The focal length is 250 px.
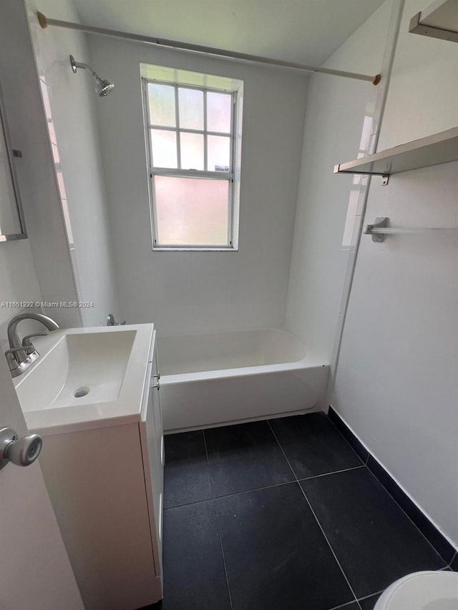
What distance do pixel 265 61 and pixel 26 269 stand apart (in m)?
1.49

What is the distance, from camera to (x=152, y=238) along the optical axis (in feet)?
6.66

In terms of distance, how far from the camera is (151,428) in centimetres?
87

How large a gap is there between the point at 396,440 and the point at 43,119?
7.11 ft

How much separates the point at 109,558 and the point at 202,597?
0.43 metres

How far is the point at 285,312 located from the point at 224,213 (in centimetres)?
113

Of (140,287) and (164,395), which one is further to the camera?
(140,287)

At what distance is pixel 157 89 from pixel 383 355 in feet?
7.77

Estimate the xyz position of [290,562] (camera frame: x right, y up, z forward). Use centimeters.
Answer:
(26, -108, 103)

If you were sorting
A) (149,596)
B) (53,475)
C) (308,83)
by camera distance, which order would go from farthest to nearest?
(308,83), (149,596), (53,475)

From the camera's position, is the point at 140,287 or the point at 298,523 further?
the point at 140,287

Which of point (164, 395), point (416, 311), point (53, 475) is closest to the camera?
point (53, 475)

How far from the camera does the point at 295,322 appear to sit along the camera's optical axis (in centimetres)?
231

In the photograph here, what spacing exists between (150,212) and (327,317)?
5.22ft

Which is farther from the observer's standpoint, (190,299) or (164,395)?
(190,299)

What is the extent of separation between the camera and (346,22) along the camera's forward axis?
136cm

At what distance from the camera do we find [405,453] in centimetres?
120

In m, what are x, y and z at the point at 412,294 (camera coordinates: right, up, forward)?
(0.85, 0.05, 1.14)

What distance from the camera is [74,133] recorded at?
4.20ft

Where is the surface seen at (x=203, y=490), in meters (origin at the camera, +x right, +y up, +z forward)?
(-0.13, -0.98, 1.29)

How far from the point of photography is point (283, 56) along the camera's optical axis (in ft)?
5.48

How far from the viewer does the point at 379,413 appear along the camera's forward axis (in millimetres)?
1349

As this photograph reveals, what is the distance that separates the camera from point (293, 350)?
2.20 metres
